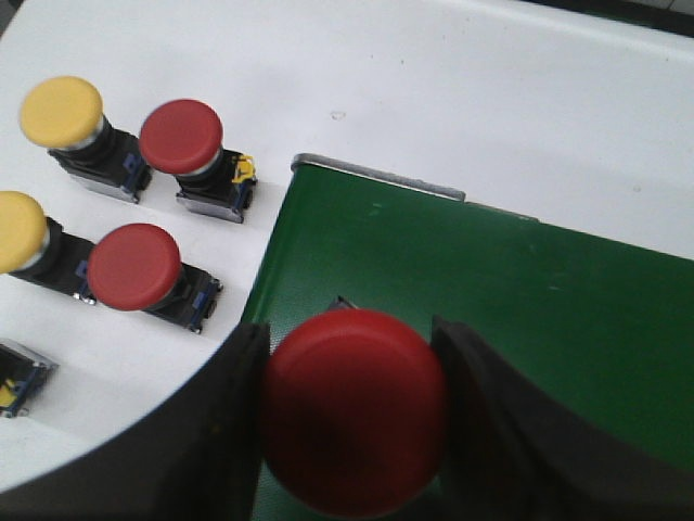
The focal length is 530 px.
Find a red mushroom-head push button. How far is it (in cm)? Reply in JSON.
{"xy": [354, 427], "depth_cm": 10.2}
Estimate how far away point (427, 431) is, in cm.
10.2
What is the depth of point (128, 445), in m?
0.071
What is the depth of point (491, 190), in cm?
31.1
